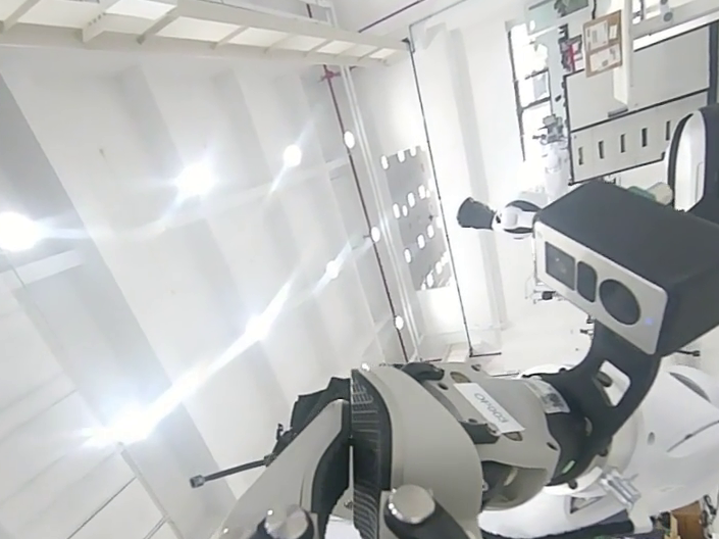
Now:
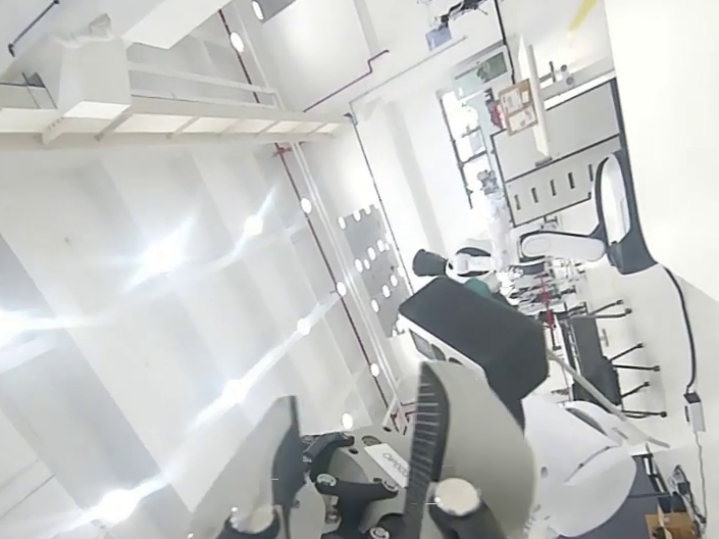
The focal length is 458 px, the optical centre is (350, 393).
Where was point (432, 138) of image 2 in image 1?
[494, 76]
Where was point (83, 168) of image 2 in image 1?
[121, 73]
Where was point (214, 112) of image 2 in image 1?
[263, 23]
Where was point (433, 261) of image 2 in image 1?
[480, 213]
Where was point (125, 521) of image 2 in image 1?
[142, 441]
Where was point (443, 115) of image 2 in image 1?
[509, 51]
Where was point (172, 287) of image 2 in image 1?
[204, 213]
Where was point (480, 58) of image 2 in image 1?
out of view
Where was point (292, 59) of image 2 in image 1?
out of view
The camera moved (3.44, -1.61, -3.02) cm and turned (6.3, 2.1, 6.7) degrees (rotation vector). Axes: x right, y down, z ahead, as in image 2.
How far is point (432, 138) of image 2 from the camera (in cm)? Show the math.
In image 1: (494, 76)
Lens distortion: small
Without the rotation = (494, 76) rotated by (-6.3, -2.1, -6.7) degrees = (435, 136)
Disparity in x = 435 − 432 = 3 px, too small to triangulate
Depth by eye ≈ 674.8 cm
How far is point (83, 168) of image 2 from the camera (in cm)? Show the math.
In image 1: (121, 73)
Lens distortion: small
Without the rotation = (121, 73) rotated by (-6.3, -2.1, -6.7) degrees = (84, 165)
Disparity in y = 165 − 168 = -3 px, too small to triangulate
Depth by eye ≈ 528.1 cm
